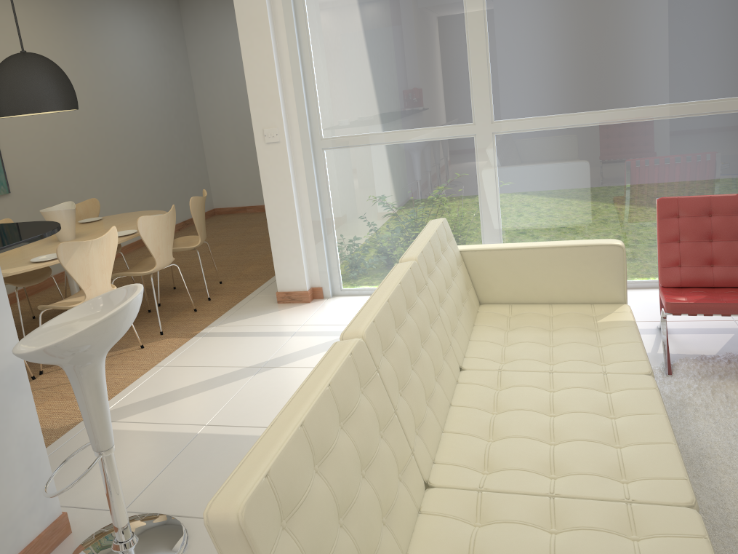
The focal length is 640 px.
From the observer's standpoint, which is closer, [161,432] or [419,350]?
[419,350]

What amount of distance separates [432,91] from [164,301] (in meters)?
2.96

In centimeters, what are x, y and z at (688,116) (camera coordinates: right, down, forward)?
(211, -106, 420)

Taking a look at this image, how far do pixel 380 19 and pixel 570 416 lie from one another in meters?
3.32

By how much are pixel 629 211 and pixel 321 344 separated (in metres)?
2.32

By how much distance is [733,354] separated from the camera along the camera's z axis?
345 cm

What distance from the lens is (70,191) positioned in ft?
22.8

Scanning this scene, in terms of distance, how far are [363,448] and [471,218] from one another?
337 centimetres

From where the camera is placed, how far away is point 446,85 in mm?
4538

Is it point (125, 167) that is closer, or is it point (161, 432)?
point (161, 432)

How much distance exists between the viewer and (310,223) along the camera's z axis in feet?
16.6

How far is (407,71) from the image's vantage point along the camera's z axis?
458 cm

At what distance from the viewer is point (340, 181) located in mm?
4967

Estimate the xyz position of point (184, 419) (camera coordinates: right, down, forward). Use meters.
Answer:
(-0.99, 0.76, 3.49)

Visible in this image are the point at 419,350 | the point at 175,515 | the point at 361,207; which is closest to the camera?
the point at 419,350

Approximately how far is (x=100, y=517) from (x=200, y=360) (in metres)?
1.59

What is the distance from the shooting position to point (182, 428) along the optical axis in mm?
3402

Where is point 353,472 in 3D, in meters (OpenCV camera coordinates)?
(-0.04, 0.46, 1.54)

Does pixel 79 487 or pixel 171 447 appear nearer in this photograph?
pixel 79 487

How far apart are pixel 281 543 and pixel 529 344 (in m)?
1.83

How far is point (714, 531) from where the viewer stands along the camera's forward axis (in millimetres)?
2233

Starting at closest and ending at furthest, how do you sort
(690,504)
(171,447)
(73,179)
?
(690,504), (171,447), (73,179)

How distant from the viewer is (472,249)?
3293mm
